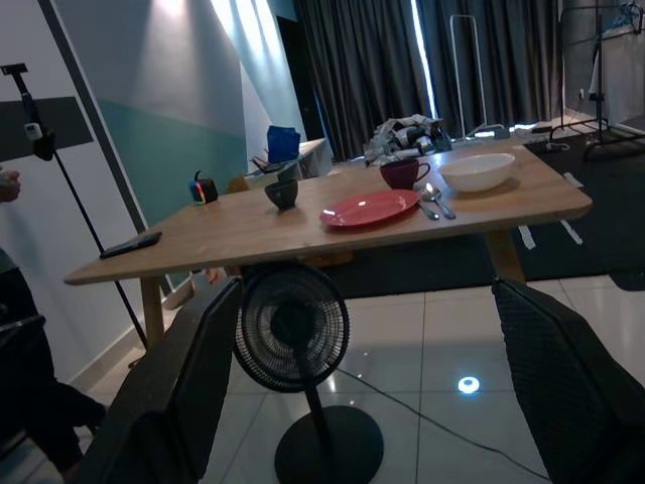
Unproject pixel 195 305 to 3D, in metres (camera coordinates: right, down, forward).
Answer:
(-0.030, 0.016, 0.098)

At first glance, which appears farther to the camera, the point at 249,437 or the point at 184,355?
the point at 249,437

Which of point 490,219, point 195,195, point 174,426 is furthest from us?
point 195,195

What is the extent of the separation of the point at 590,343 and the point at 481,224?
0.633 m

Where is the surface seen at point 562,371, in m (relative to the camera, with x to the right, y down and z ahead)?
(0.047, 0.026, 0.080)

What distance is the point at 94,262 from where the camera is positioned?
1.084 meters

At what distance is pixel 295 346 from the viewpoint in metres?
1.017

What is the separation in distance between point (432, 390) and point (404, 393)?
0.292ft

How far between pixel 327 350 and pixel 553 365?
94.1 centimetres

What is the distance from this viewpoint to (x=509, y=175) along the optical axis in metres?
0.837

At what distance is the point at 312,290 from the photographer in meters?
1.005

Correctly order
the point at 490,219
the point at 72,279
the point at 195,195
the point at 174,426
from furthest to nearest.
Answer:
1. the point at 195,195
2. the point at 72,279
3. the point at 490,219
4. the point at 174,426

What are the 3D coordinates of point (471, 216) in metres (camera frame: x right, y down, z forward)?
(0.256, -0.035, 0.704)

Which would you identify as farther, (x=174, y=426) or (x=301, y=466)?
(x=301, y=466)

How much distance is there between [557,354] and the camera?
0.081 m

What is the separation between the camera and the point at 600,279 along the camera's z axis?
163.9 centimetres

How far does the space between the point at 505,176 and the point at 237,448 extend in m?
1.104

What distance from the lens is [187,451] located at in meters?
0.070

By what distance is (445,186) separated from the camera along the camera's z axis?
90.4 cm

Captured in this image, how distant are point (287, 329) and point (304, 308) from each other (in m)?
0.069

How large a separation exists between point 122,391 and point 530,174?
2.871 ft

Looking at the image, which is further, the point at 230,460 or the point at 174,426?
the point at 230,460

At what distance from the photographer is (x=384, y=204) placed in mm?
858
